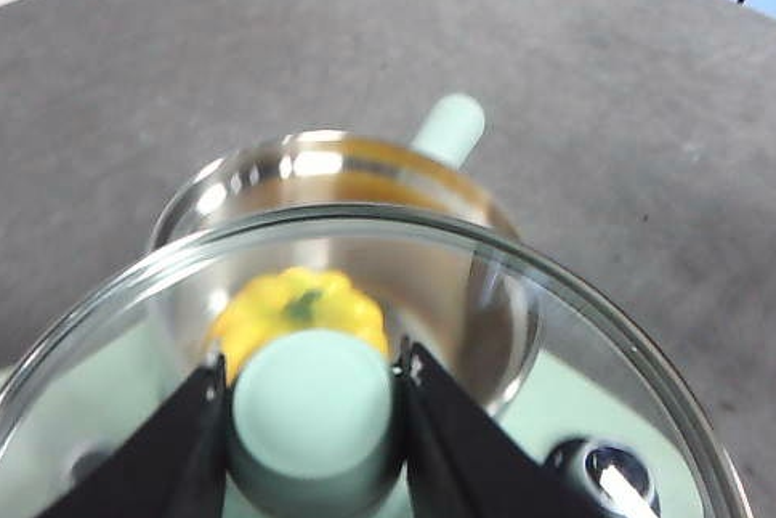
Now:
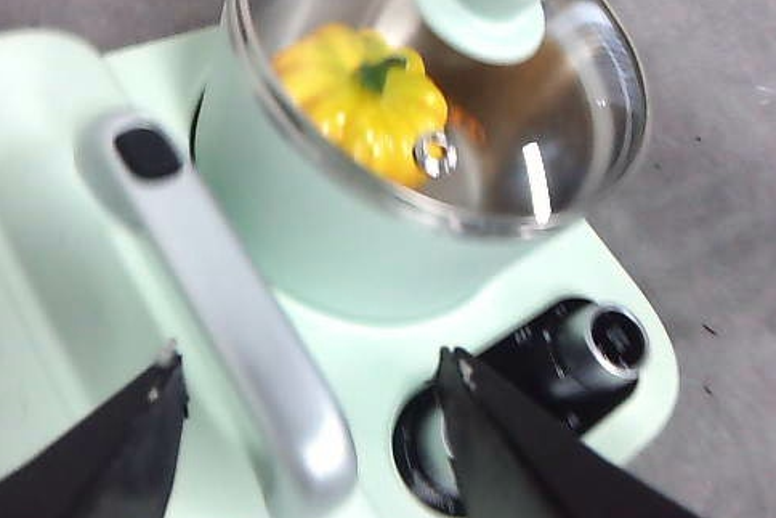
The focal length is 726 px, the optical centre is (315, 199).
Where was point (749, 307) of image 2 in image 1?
[756, 366]
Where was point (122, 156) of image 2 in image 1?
hidden
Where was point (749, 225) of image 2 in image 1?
[726, 283]
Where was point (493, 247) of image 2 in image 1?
hidden
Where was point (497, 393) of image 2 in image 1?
on the gripper
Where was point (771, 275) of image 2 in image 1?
[766, 325]
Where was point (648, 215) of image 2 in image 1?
[625, 310]
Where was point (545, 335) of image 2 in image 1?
hidden
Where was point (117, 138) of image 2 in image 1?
[77, 469]
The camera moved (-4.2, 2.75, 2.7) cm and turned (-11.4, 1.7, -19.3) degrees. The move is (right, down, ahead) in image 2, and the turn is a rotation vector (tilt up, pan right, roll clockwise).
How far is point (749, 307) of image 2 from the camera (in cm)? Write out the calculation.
Match in image 1: (756, 366)
Lens distortion: small
Corrected for the turn = (756, 366) rotated by (11.4, -1.7, 19.3) degrees = (658, 344)
Shift in x = 658 - 749 = -91 px
Pixels from centre = 658 - 315 = 343 px
Depth = (focal length * move right - pixels from centre * move ahead) / shift = (726 * (-4.2) - 343 * 2.7) / (-91) = (-3049.2 - 926.1) / (-91) = -3975.3 / (-91) = 43.7 cm
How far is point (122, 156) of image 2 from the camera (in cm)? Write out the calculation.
Match in image 1: hidden, so can't triangulate
Depth by eye ≈ 21.7 cm
